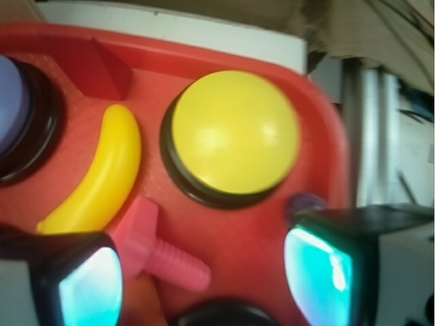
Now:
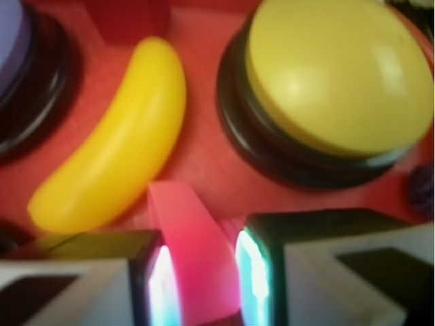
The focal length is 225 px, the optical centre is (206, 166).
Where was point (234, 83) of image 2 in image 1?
[169, 143]
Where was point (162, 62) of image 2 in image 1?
[122, 127]
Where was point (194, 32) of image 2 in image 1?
[149, 91]
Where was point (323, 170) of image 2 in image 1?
[220, 200]
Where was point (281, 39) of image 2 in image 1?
[194, 124]
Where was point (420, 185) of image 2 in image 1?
[288, 210]
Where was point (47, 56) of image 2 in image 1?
[42, 112]
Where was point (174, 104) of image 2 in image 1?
[130, 155]
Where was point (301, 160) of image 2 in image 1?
[206, 194]
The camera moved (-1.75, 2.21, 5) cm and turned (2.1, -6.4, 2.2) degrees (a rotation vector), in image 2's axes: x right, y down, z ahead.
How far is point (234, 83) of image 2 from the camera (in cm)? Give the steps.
Same point in image 1: (169, 143)
Lens distortion: small
Corrected for the turn = (169, 143) rotated by (-2.1, 6.4, -2.2) degrees = (194, 152)
Parallax in y = 152 − 83 = 69 px
Pixels from centre = 152 − 166 = -14 px
Depth = (focal length × move down − pixels from centre × move ahead) / parallax = (225 × 2.21 − (-14) × 5) / 69 = (497.25 − (-70)) / 69 = 567.25 / 69 = 8.2 cm
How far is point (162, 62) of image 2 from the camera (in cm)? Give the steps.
Same point in image 1: (122, 127)
Lens distortion: small
Corrected for the turn = (122, 127) rotated by (-2.1, 6.4, -2.2) degrees = (149, 139)
Parallax in y = 139 − 62 = 77 px
Pixels from centre = 139 − 166 = -27 px
Depth = (focal length × move down − pixels from centre × move ahead) / parallax = (225 × 2.21 − (-27) × 5) / 77 = (497.25 − (-135)) / 77 = 632.25 / 77 = 8.2 cm
